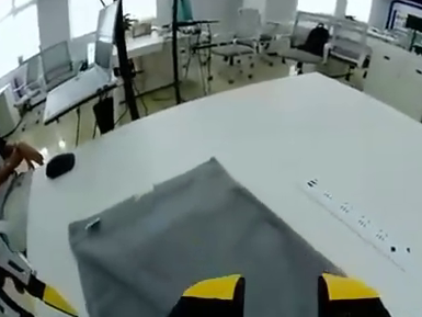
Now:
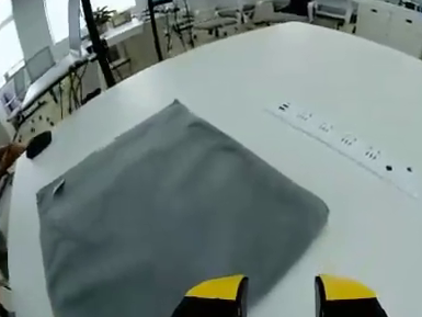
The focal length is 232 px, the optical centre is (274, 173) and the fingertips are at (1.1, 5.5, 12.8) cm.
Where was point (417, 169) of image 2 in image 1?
[415, 250]
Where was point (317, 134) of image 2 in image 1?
[339, 214]
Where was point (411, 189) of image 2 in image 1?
[410, 270]
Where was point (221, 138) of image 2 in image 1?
[259, 209]
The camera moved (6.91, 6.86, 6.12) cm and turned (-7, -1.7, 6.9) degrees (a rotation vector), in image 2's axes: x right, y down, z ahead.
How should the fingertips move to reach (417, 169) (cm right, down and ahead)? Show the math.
Same point in image 1: (415, 250)
Lens distortion: too large to triangulate
Depth by eye: about 29.3 cm
Right of the camera: about 20.8 cm
Down from the camera: about -0.6 cm
From the fingertips = (right, down, depth) - fingertips = (20.8, -0.6, 29.3) - (1.1, 5.5, 12.8) = (19.7, -6.1, 16.5) cm
If I closed now, would that point be between the fingertips? no
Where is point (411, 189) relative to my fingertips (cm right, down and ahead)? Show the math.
Same point in image 1: (410, 270)
Lens distortion: too large to triangulate
Depth by eye: about 27.1 cm
Right of the camera: about 18.3 cm
Down from the camera: about 2.1 cm
From the fingertips = (right, down, depth) - fingertips = (18.3, 2.1, 27.1) - (1.1, 5.5, 12.8) = (17.2, -3.4, 14.3) cm
If I closed now, would that point be between the fingertips? no
